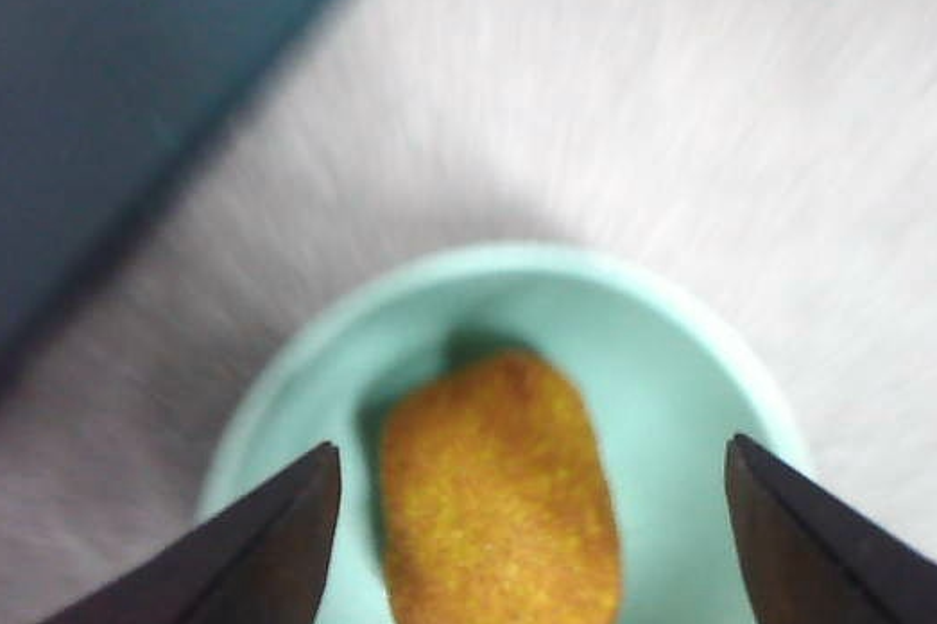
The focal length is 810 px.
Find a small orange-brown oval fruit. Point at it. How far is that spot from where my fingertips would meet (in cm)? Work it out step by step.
Where the fingertips would meet: pixel (543, 462), depth ≈ 12.3 cm
Small orange-brown oval fruit: pixel (500, 517), depth ≈ 16.6 cm
Ahead = object depth - fingertip depth = 16.6 - 12.3 = 4.3 cm
Right of the fingertips ≈ -0.8 cm
Down from the fingertips ≈ 2.1 cm
Straight-line distance = sqrt(ahead^2 + right^2 + down^2) = sqrt(4.3^2 + (-0.8)^2 + 2.1^2) = 4.9 cm
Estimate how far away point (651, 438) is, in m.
0.203
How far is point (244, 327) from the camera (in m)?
0.208
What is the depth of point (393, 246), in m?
0.217
